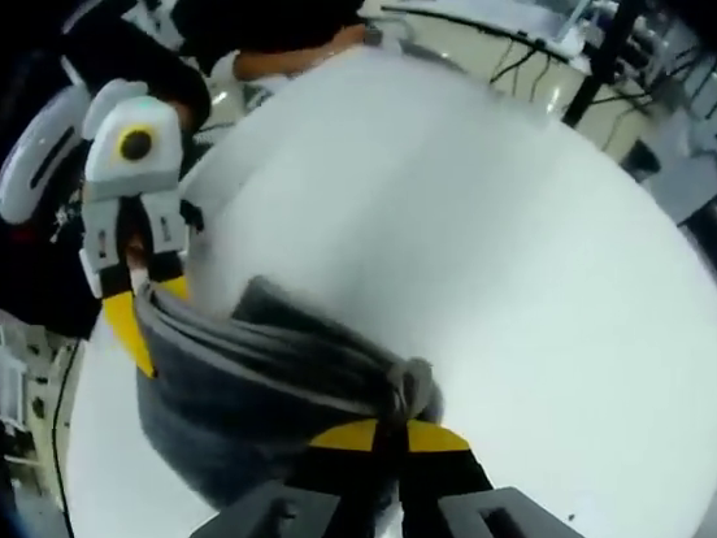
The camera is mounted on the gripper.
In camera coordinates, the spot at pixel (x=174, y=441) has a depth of 17 centimetres.
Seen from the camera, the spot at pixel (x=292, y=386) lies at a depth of 17 centimetres.
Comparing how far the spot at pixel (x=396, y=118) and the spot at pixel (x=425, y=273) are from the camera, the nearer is the spot at pixel (x=425, y=273).
